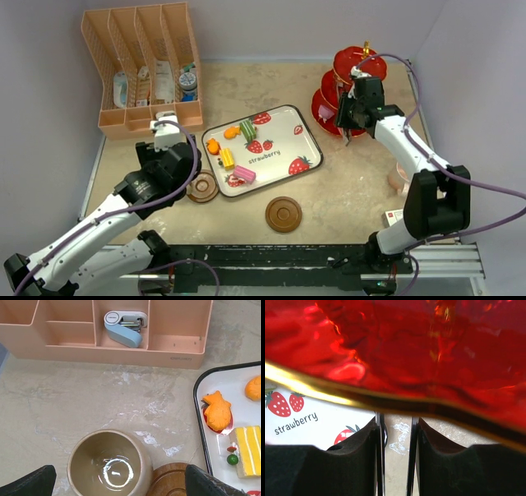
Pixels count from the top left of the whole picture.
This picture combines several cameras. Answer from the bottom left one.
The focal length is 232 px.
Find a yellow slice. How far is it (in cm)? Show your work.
Position in the image: (250, 450)
Opposite edges: (245, 426), (255, 476)
Span in pixels = sqrt((255 - 245)^2 + (476 - 426)^2) = 51 px
Real span: about 6.5 cm
Depth = focal length * real span / span in pixels = 232 * 6.5 / 51 = 29.6 cm
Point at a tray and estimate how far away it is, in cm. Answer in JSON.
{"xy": [200, 424], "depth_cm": 32.5}
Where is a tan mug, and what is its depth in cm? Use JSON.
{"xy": [107, 468], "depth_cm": 33.0}
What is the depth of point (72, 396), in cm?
38.0
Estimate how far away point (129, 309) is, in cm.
34.4
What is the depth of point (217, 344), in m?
0.377
